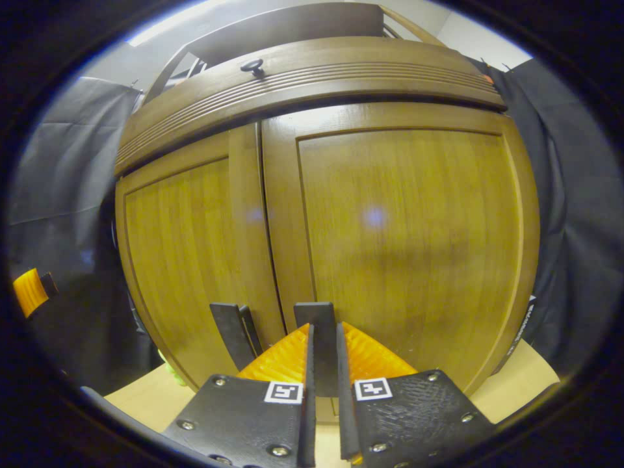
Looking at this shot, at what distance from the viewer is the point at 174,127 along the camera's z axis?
183 mm

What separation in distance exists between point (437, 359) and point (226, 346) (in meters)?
0.232

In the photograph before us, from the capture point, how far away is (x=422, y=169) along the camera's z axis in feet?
0.499

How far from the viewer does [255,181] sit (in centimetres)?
17.9

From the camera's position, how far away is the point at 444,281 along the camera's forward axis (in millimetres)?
158

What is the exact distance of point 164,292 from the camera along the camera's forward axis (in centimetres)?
22.5

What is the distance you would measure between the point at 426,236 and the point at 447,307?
0.279 feet

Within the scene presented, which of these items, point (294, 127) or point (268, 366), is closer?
point (268, 366)

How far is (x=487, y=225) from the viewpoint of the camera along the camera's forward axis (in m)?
0.143

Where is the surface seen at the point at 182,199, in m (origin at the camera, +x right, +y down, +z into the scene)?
(-0.147, -0.045, 0.200)

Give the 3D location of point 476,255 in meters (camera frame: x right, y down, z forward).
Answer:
(0.151, 0.021, 0.149)

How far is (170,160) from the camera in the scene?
7.80 inches

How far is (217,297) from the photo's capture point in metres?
0.206

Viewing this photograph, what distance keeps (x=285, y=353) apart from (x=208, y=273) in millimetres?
146

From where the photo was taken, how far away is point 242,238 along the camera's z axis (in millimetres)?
189

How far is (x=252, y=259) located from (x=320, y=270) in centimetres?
6.4

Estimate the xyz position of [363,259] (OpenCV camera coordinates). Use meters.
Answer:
(0.044, 0.024, 0.171)

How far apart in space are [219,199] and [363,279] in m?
0.162

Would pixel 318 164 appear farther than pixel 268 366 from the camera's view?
Yes

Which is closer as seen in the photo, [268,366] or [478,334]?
[268,366]

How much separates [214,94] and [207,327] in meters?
0.322
